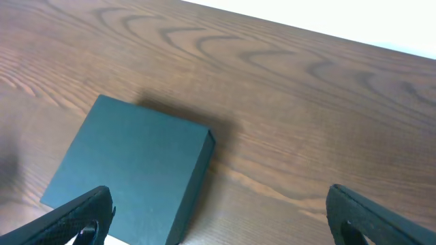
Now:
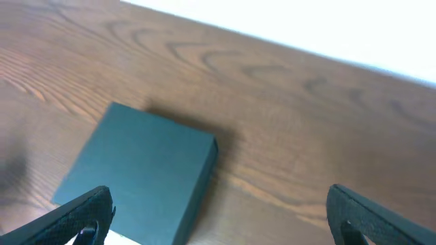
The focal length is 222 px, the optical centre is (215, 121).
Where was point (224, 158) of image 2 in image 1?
[221, 150]
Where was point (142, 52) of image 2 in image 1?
[133, 40]
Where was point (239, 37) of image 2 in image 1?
[236, 20]
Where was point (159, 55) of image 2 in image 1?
[151, 43]
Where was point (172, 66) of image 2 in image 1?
[164, 54]
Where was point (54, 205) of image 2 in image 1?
[48, 204]
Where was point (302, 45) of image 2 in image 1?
[305, 26]
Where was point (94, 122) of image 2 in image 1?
[84, 116]
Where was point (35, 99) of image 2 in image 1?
[24, 94]
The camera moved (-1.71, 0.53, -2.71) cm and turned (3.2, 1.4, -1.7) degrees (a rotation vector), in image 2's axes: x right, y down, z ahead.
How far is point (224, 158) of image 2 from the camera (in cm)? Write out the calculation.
In image 1: (221, 150)
Lens distortion: small
Without the rotation = (221, 150) rotated by (-3.2, -1.4, 1.7) degrees = (215, 163)
Shift in x = 215 - 224 = -9 px, too small to triangulate
Depth by eye ≈ 42.2 cm
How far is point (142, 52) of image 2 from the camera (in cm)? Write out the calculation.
In image 1: (133, 40)
Lens distortion: small
Without the rotation = (133, 40) rotated by (-3.2, -1.4, 1.7) degrees = (131, 51)
Shift in x = 131 - 142 = -11 px
Pixels from centre = 131 - 215 = -84 px
Depth = (focal length · move right - pixels from centre · move ahead) / shift = (222 · (-1.71) - (-84) · (-2.71)) / (-11) = (-379.62 - 227.64) / (-11) = -607.26 / (-11) = 55.2 cm
